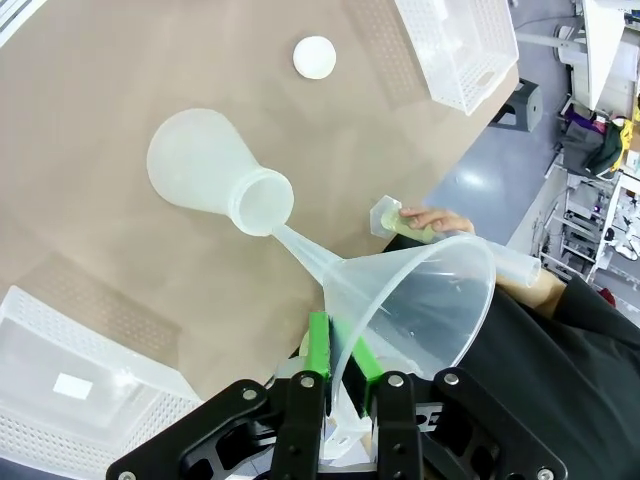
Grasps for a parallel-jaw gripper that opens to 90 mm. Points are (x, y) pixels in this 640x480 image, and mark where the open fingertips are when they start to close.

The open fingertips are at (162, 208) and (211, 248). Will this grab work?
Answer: No

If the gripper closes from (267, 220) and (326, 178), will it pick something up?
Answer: No

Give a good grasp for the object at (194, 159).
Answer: [[246, 253], [313, 202]]

